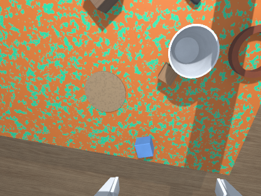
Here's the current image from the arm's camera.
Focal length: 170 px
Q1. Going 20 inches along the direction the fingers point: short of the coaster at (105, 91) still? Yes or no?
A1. no

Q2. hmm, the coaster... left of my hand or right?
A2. left

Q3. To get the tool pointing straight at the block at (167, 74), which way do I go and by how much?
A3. right: 0.4 inches, then up: 2.2 inches

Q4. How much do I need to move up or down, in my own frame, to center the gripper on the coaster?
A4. up: 0.4 inches

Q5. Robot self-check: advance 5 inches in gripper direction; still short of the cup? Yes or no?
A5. yes

